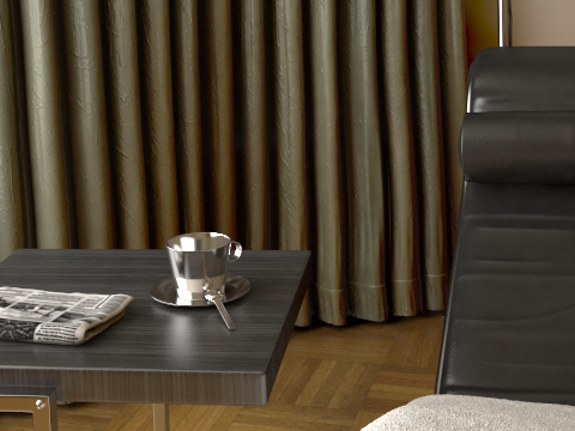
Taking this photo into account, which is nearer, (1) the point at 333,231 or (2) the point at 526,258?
(2) the point at 526,258

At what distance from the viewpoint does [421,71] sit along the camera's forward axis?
2.81 meters

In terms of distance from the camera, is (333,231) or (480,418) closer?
(480,418)

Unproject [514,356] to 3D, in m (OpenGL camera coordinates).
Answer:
(0.36, -0.22, -1.75)

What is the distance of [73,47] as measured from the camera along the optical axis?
2.35 m

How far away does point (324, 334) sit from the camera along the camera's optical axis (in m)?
2.87

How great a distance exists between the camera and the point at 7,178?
7.61 feet

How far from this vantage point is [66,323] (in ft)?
4.77

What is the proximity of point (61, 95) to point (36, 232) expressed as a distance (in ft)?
1.02

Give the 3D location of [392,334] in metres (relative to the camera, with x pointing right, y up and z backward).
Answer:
(0.27, -0.30, -2.85)

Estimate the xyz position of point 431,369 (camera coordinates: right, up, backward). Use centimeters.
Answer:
(35, -36, -263)

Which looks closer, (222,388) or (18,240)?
(222,388)

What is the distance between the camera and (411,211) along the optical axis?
9.36ft

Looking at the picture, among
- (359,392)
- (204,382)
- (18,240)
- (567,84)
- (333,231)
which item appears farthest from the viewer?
(333,231)

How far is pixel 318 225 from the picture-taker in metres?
2.84

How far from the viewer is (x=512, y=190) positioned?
2.00 m

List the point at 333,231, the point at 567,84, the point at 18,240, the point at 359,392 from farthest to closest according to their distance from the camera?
the point at 333,231 → the point at 359,392 → the point at 18,240 → the point at 567,84

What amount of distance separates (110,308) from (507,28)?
123cm

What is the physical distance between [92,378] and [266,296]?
1.06 feet

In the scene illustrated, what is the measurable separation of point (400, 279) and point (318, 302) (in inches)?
9.0

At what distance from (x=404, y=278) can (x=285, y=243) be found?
334 millimetres

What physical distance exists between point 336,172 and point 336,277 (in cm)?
28

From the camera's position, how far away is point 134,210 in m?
2.49
